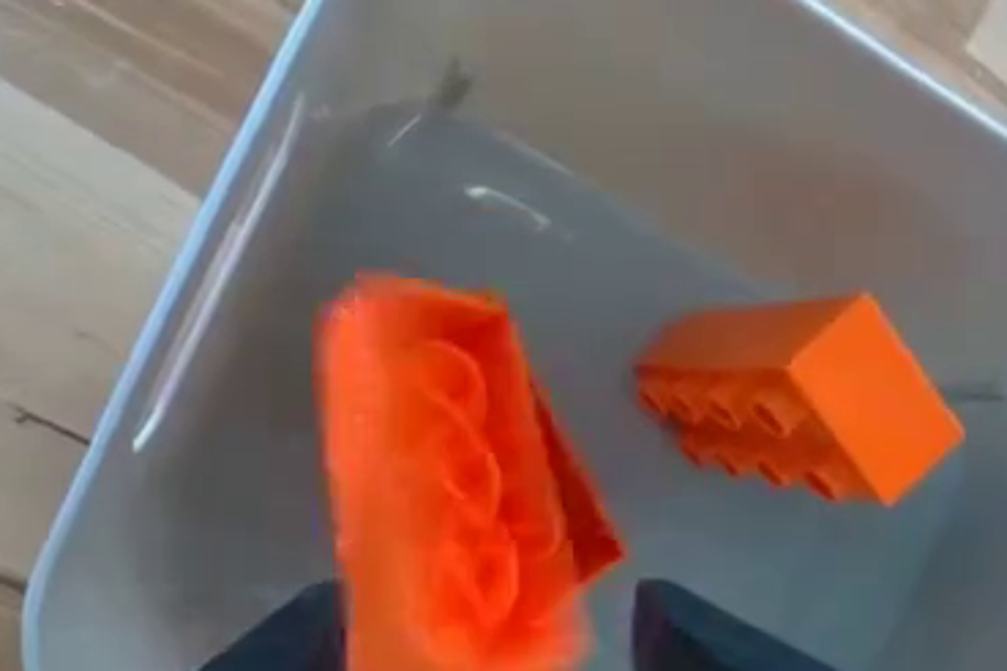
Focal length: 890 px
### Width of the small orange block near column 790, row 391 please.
0.033 m.

